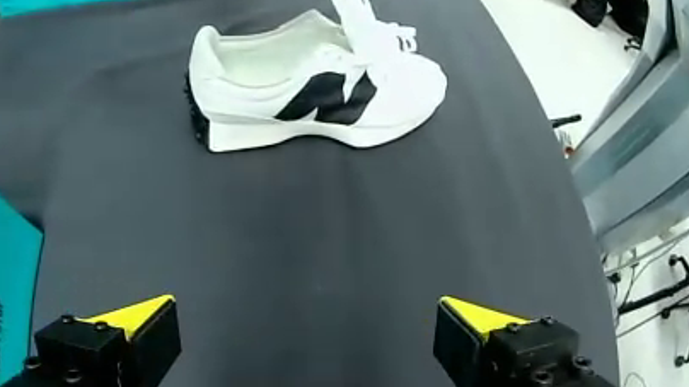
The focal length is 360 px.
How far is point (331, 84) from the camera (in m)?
0.33
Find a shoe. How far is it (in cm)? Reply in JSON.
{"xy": [343, 82], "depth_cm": 33.3}
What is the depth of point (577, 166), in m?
0.68
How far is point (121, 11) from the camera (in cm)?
47.0
